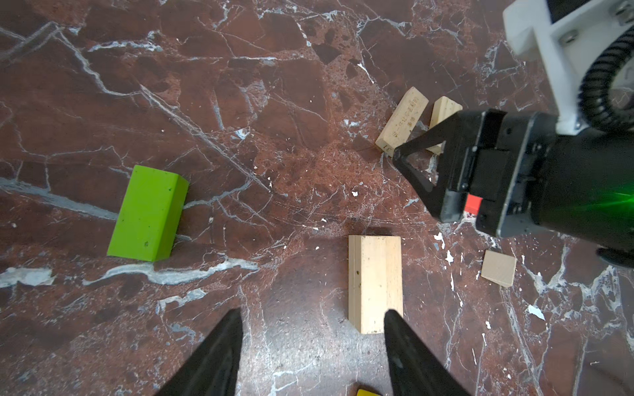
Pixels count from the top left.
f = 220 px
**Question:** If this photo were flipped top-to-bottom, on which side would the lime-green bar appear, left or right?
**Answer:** left

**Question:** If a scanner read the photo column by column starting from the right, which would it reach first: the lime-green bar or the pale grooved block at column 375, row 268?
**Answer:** the pale grooved block

